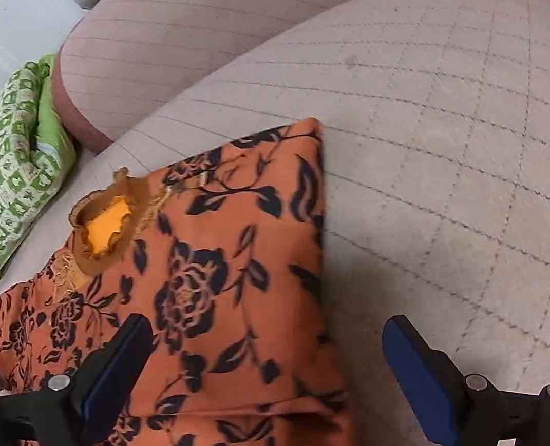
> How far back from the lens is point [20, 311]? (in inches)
~13.8 inches
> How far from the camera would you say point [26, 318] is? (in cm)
~33.9 centimeters
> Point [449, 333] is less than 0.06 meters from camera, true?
no
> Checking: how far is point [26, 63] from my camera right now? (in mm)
~511 millimeters
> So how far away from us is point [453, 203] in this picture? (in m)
~0.143 meters
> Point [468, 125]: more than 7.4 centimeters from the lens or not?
yes
